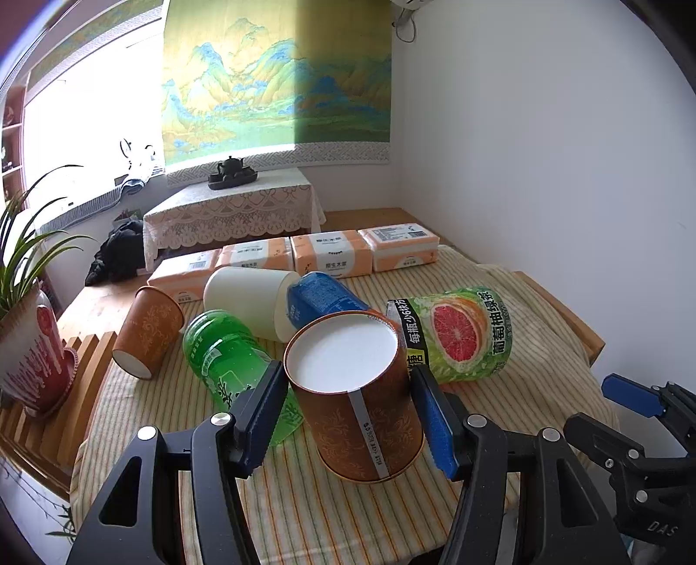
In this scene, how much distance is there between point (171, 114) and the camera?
108.8 cm

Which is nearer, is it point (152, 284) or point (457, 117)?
point (152, 284)

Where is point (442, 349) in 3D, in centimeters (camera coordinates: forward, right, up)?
(19.2, 7.0, -4.0)

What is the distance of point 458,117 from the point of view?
1.02 m

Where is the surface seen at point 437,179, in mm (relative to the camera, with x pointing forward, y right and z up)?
(1343, 488, 653)

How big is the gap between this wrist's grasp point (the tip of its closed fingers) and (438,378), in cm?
10.6

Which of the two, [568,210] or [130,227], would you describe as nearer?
[568,210]

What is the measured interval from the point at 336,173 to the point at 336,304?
63.47 inches

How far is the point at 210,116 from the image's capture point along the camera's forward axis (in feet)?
3.91

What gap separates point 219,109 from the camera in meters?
1.18

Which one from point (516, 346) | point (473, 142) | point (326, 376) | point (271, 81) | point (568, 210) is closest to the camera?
point (326, 376)

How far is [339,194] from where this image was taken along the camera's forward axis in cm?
171.3

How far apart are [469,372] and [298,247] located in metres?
0.29

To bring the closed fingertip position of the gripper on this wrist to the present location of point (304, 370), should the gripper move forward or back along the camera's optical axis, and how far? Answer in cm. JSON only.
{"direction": "back", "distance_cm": 2.1}

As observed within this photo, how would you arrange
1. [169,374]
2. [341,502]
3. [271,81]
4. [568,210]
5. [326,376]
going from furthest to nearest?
[271,81] → [568,210] → [169,374] → [341,502] → [326,376]

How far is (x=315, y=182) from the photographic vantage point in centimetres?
162.5

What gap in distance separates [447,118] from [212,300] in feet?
4.63

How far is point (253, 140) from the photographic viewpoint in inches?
53.68

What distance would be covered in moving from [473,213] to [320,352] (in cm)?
125.8

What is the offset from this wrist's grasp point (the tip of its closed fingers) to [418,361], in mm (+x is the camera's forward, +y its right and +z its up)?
(62, 52, -14)

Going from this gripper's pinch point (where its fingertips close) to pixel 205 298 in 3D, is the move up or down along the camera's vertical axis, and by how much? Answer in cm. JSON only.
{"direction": "up", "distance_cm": 3.3}

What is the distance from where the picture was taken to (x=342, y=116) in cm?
141.8

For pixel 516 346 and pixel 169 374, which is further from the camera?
pixel 516 346

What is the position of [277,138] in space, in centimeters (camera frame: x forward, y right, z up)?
(140.3, -44.8, 97.1)

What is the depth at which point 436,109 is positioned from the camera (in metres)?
1.16

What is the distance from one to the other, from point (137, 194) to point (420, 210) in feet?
6.22

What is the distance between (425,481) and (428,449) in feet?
0.09
